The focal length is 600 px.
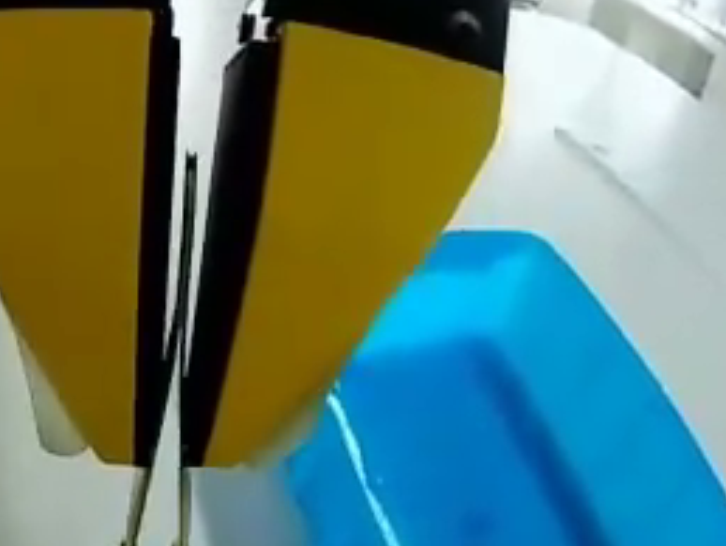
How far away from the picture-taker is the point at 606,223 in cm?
38.3

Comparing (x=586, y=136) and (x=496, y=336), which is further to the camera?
(x=586, y=136)

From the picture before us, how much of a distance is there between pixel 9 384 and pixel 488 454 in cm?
17.0

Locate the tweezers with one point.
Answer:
(139, 499)

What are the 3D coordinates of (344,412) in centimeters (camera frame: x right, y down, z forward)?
(-0.5, 4.7, 20.1)

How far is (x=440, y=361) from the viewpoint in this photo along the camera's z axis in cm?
23.2

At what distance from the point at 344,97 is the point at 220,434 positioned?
0.036 metres

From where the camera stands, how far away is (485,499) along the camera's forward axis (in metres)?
0.190

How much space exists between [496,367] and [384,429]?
62 mm

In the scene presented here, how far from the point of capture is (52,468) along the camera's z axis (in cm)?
15.4

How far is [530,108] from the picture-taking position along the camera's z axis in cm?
52.4

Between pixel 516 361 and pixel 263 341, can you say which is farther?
pixel 516 361

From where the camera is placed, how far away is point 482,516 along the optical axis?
18.4cm

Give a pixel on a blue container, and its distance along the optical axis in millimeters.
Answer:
[600, 477], 195 millimeters

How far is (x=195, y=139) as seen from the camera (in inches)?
13.20

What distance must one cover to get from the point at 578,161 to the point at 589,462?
31.1cm

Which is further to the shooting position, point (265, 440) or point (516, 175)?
point (516, 175)

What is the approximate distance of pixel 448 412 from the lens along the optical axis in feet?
0.705

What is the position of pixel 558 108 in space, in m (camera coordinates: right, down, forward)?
(0.201, -0.157, 0.550)
